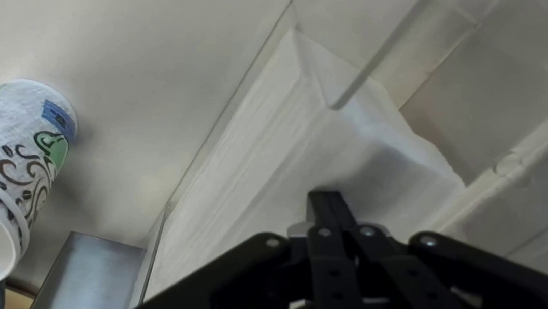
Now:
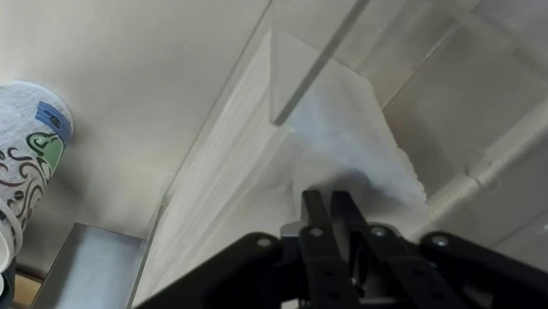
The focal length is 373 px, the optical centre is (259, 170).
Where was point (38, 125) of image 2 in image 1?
[45, 123]
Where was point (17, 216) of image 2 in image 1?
[25, 216]
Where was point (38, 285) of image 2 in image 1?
[29, 299]
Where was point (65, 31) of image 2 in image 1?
[77, 28]
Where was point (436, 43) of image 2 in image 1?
[449, 48]
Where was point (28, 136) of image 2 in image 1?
[35, 135]
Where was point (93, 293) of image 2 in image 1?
[91, 305]
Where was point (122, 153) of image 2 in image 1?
[126, 156]
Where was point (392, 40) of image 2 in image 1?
[406, 44]
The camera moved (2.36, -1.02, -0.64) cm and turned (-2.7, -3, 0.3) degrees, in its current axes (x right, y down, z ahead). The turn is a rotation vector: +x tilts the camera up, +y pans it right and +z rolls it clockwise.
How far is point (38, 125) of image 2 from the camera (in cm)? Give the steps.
In image 1: (45, 123)
Lens distortion: small
With the camera's turn undone = (45, 123) rotated by (2.7, 3, -0.3) degrees = (69, 108)
Shift in x = 69 − 38 = 31 px
Pixels from centre = 69 − 259 = -190 px
Depth = (focal length × move right − pixels from centre × move ahead) ÷ shift = (373 × 2.36 − (-190) × (-0.64)) ÷ 31 = (880.28 − 121.6) ÷ 31 = 758.68 ÷ 31 = 24.5 cm
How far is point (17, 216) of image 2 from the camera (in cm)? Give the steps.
In image 1: (25, 216)
Lens distortion: small
With the camera's turn undone = (25, 216) rotated by (2.7, 3, -0.3) degrees = (53, 198)
Shift in x = 53 − 17 = 36 px
Pixels from centre = 53 − 259 = -206 px
Depth = (focal length × move right − pixels from centre × move ahead) ÷ shift = (373 × 2.36 − (-206) × (-0.64)) ÷ 36 = (880.28 − 131.84) ÷ 36 = 748.44 ÷ 36 = 20.8 cm
